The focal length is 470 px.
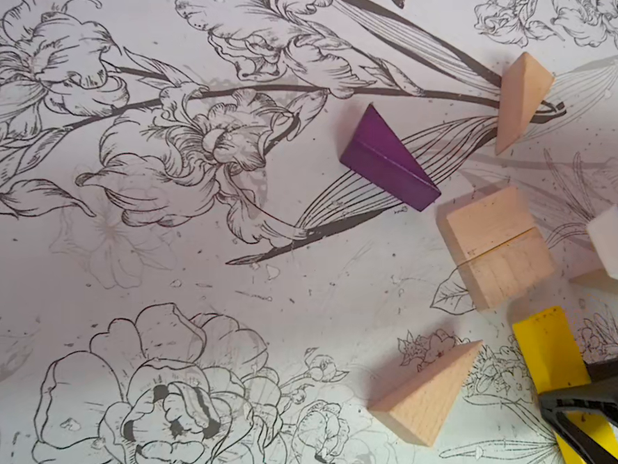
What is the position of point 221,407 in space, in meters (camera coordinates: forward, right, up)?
(0.233, -0.040, -0.079)

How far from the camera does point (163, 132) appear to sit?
10.59 inches

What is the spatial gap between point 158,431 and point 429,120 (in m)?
0.23

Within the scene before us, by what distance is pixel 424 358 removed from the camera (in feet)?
0.85

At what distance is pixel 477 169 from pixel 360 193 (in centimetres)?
8.7

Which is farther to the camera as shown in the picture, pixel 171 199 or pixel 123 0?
pixel 123 0

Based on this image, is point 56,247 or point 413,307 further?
point 413,307

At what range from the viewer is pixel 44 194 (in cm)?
24.7

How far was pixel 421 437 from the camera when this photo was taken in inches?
8.56

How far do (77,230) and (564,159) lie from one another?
314 mm

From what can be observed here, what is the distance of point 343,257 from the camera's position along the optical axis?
0.880 feet

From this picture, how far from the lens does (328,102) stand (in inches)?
11.68

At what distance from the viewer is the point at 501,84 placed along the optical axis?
1.086 feet

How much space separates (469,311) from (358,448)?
100 mm

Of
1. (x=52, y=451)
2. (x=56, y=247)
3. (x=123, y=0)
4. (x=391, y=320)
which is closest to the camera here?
(x=52, y=451)

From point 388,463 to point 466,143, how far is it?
0.20 meters

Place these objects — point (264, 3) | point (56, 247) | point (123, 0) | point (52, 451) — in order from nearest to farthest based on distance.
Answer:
1. point (52, 451)
2. point (56, 247)
3. point (123, 0)
4. point (264, 3)

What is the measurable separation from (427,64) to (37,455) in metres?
0.30

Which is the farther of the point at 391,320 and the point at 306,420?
the point at 391,320

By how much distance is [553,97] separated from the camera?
0.34 m

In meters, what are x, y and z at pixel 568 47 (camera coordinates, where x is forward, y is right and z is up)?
(0.361, 0.214, 0.142)

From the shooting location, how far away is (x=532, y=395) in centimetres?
26.6

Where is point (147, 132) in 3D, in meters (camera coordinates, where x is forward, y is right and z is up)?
(0.267, -0.084, 0.050)
